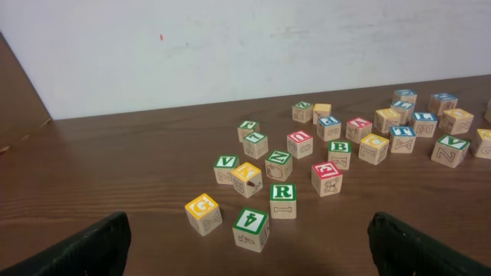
What forward advance puts the fingertips level with the yellow block at x=376, y=141? Use a full sentence. Along the tool axis, the yellow block at x=376, y=141 sits beyond the tool tip by 0.248 meters.
distance left right from fingers to the yellow block at x=376, y=141? Use a full sentence. I need to move sideways to line up with the yellow block at x=376, y=141, and the move is 0.185 meters right.
